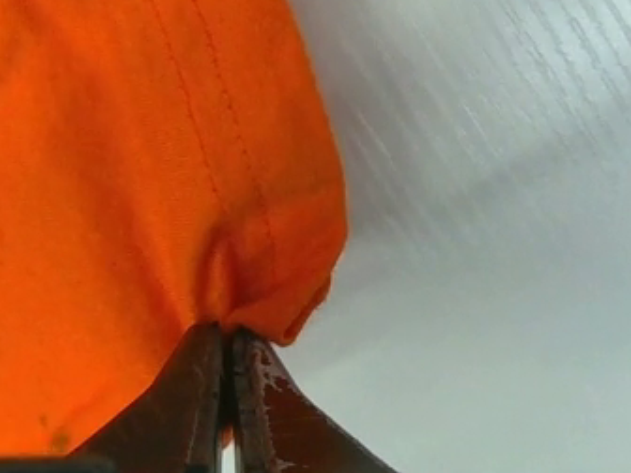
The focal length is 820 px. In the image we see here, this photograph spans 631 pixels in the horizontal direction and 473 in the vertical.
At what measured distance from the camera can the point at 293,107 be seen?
143 millimetres

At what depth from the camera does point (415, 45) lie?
13.9cm

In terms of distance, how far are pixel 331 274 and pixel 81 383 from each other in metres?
0.061

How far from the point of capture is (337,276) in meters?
0.164

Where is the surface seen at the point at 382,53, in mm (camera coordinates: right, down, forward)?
(11, -31, 140)

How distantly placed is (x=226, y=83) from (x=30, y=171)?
43mm

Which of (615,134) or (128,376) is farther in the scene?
(128,376)

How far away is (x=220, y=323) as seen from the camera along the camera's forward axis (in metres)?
0.156

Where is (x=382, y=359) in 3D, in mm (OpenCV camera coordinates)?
(13, 26, 174)

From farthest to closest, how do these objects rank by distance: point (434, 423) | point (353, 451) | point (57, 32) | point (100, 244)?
1. point (434, 423)
2. point (100, 244)
3. point (57, 32)
4. point (353, 451)

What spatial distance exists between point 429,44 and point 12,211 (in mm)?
85

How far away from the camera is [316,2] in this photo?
5.35 inches

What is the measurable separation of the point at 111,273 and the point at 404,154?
0.062 meters

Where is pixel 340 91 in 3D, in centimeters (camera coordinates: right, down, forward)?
(0.4, -2.6, 14.4)

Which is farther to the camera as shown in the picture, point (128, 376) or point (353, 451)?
point (128, 376)

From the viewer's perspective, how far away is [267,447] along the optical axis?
88mm

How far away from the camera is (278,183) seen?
0.150 meters

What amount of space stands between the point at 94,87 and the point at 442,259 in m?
0.073

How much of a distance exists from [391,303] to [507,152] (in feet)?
0.127

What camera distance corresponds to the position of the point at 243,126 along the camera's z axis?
0.144 meters

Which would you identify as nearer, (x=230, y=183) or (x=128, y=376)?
(x=230, y=183)

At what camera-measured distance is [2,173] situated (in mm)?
153

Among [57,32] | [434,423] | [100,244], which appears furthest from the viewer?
[434,423]
